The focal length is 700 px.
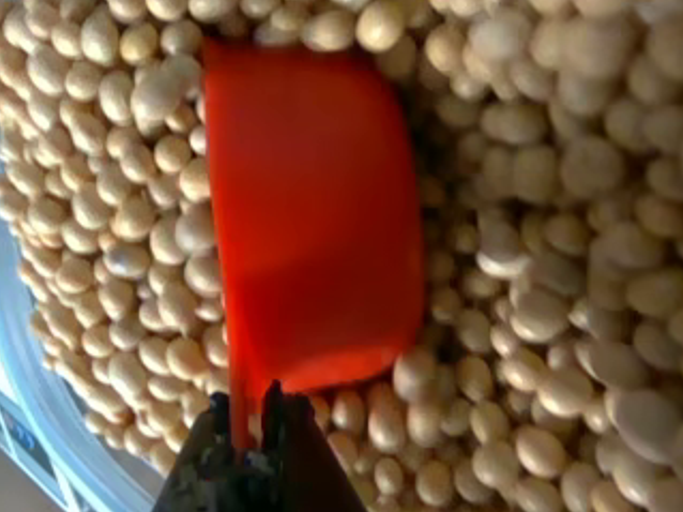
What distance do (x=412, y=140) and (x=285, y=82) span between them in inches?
0.75

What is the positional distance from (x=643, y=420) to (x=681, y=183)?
2.5 cm

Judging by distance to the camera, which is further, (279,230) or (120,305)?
(120,305)

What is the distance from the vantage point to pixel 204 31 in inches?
4.23

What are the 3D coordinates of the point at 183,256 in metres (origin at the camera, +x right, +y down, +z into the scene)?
(-0.027, 0.000, 0.114)

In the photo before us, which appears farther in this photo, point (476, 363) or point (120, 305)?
point (120, 305)

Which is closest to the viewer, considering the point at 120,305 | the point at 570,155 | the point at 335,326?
the point at 570,155

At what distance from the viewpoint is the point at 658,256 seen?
0.072m

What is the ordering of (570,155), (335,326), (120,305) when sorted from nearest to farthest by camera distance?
1. (570,155)
2. (335,326)
3. (120,305)

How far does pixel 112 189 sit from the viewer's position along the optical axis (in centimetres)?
11.7

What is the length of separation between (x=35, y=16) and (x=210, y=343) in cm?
6.7

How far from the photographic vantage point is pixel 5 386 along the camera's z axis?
0.334 m

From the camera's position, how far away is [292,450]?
0.264ft

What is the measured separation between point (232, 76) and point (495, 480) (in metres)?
0.066

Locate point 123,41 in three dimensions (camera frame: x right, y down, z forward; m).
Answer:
(-0.037, -0.036, 0.113)

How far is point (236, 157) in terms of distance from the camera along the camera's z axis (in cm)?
9.2

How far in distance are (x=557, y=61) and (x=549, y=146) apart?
0.011m

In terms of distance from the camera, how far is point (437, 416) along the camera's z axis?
103 millimetres

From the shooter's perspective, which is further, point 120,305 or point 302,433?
point 120,305

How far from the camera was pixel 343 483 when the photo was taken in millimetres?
74

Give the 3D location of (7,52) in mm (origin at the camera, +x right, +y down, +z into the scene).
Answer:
(-62, -38, 121)

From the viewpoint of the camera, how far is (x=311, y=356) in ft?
0.323

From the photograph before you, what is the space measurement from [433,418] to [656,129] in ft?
0.172
